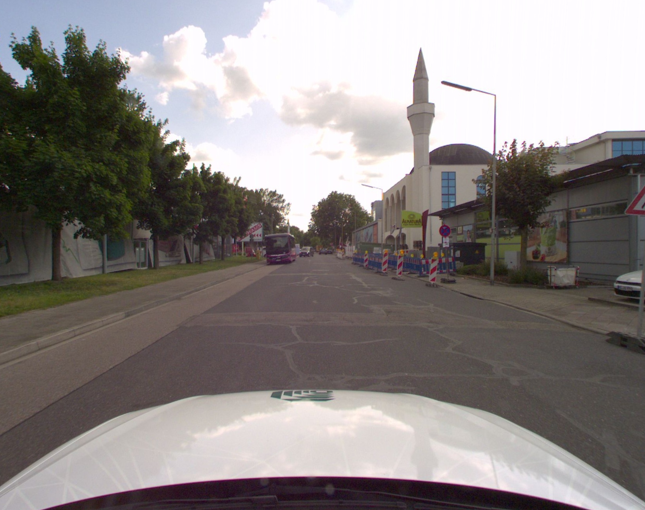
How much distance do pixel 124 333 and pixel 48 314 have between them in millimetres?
3032

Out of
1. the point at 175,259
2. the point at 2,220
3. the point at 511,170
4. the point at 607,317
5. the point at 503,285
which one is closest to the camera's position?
the point at 607,317

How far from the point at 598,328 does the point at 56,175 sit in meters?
14.6

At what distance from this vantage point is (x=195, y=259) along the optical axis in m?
38.4

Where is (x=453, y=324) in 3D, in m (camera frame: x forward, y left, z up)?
(7.94, -2.61, -1.39)

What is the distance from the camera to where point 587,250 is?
757 inches

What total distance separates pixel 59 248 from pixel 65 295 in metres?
4.53

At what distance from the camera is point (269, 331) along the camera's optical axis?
279 inches

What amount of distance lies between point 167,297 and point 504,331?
9.64 m

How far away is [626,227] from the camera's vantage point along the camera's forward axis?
16932mm

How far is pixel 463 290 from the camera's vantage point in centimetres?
1598

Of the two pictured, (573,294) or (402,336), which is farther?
(573,294)

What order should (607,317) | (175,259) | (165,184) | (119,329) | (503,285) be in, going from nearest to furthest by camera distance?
(119,329) < (607,317) < (503,285) < (165,184) < (175,259)

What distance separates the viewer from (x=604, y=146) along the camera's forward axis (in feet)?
161

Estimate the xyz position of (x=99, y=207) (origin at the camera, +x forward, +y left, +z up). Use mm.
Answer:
(12264, 7567, 1584)

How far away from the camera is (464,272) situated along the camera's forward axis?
2223 centimetres

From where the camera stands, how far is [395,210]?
71.1m

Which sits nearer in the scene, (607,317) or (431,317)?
(431,317)

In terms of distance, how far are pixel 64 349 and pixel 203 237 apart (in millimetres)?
26120

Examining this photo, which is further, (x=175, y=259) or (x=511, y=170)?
(x=175, y=259)

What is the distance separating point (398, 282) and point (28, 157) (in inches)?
591

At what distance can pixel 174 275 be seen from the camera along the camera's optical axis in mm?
19498

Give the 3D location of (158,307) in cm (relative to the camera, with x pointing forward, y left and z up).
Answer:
(1077, 482, -151)
